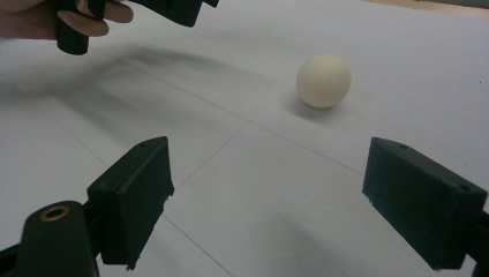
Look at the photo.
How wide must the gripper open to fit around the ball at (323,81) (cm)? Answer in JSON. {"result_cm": 3.8}
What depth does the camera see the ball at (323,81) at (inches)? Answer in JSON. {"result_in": 6.9}
